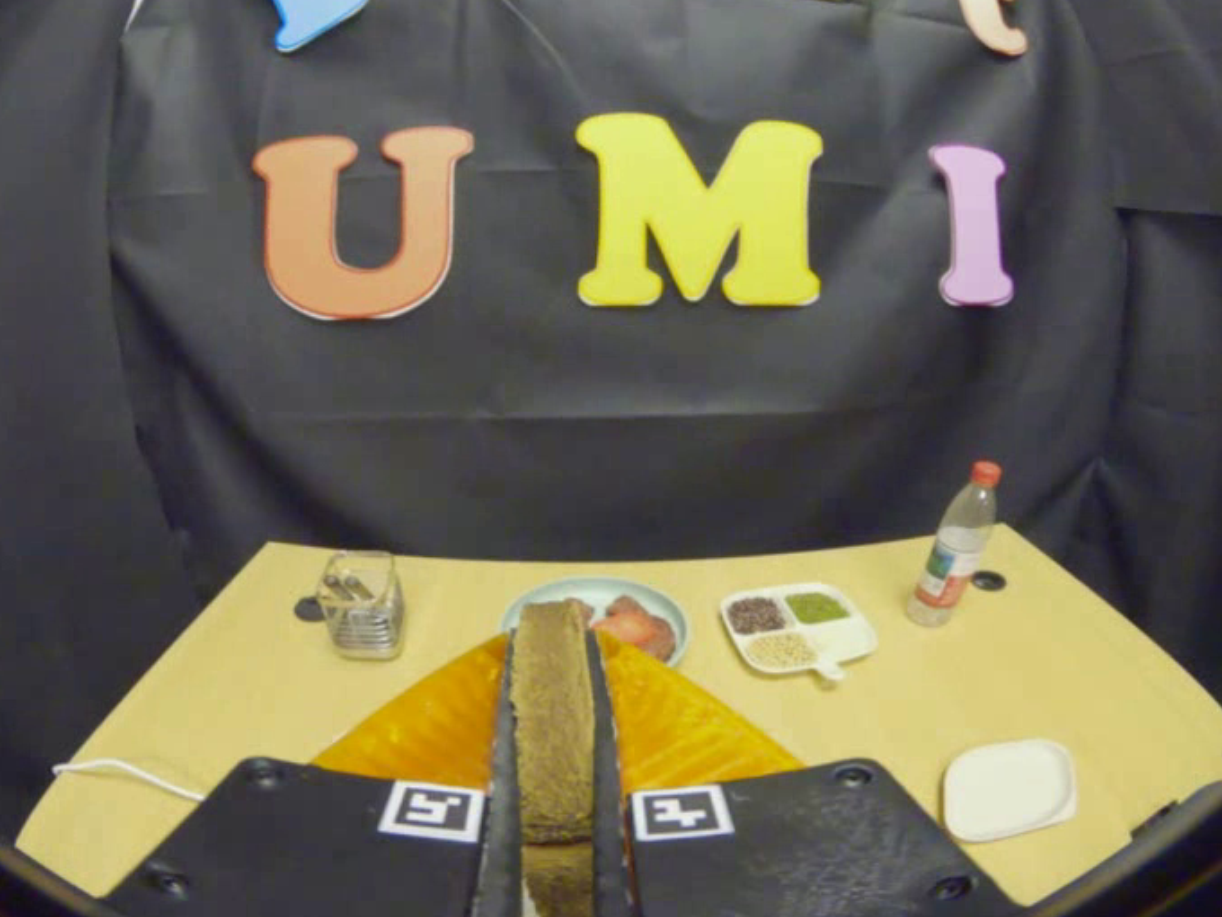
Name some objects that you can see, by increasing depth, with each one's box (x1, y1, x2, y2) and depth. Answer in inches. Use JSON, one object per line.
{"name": "plastic bottle", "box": [906, 460, 1001, 628], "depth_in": 20.1}
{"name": "clear glass jar", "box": [316, 550, 404, 660], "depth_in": 20.3}
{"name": "white divided tray", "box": [719, 583, 879, 683], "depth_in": 20.7}
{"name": "orange letter", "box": [253, 126, 473, 320], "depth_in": 29.9}
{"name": "yellow letter", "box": [577, 113, 821, 306], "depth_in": 30.2}
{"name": "pink letter", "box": [929, 144, 1014, 306], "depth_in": 31.1}

